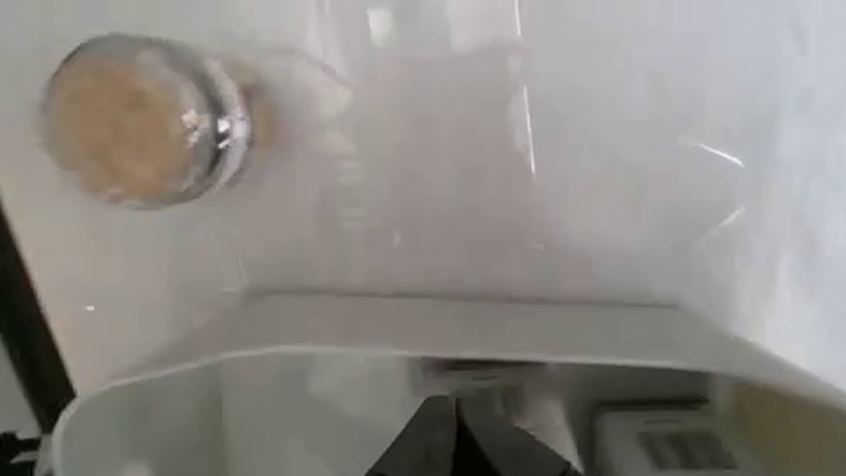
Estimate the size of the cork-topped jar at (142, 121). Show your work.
Real size ≈ 5.2 cm
Opposite edges: (43, 101), (252, 144)
Size in pixels = √((252 - 43)² + (144 - 101)²) = 213 px
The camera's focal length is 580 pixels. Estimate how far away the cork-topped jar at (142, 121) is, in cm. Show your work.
Distance from the camera = focal length × real size / size in pixels = 580 × 5.2 / 213 = 14.2 cm
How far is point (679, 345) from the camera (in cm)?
15.3
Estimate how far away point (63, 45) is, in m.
0.18
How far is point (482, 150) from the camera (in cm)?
18.4
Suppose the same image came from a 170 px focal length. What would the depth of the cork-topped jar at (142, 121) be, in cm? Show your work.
Distance from the camera = focal length × real size / size in pixels = 170 × 5.2 / 213 = 4.2 cm
